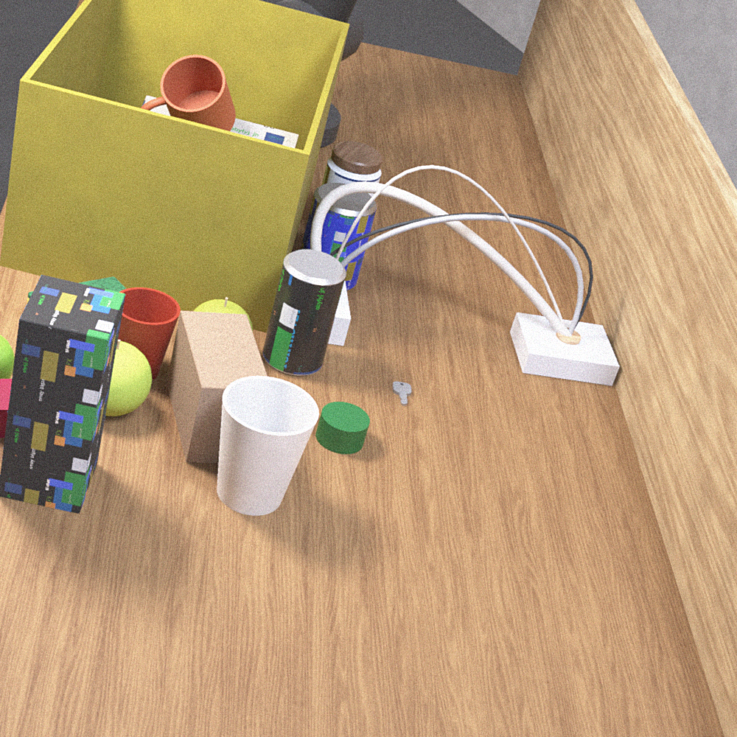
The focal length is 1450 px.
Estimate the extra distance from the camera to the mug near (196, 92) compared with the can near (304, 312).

31 cm

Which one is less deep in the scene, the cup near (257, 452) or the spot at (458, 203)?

The cup near (257, 452)

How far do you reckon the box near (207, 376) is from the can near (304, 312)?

18 cm

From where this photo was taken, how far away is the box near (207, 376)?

134 cm

